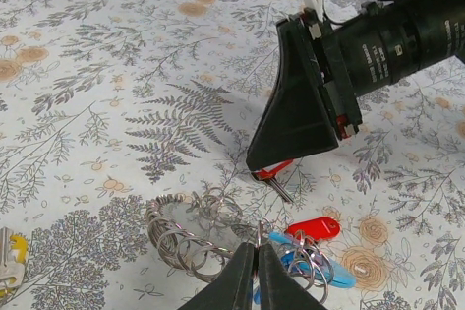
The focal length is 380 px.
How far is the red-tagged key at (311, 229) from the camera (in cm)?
33.1
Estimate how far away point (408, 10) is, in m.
0.264
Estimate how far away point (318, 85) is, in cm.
28.1
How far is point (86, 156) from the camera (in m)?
0.338
